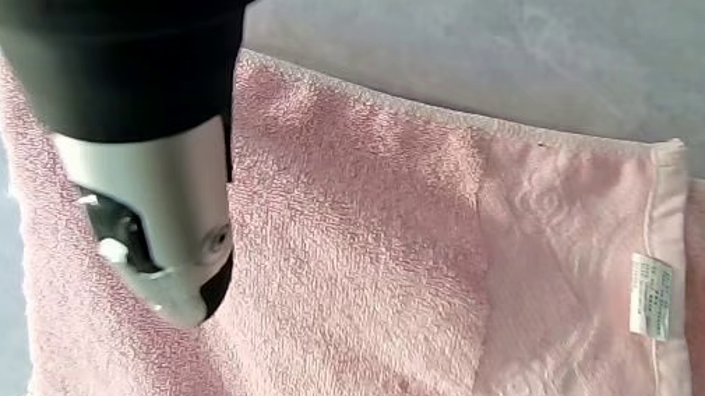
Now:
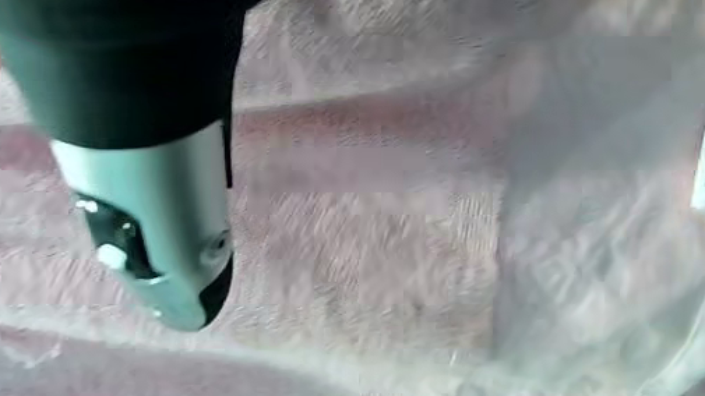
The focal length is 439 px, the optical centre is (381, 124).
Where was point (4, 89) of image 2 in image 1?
hidden
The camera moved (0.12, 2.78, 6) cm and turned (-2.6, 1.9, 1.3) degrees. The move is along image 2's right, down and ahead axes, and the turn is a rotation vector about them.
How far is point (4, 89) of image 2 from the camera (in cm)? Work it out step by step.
Match in image 1: hidden, so can't triangulate
Depth ~ 12.8 cm
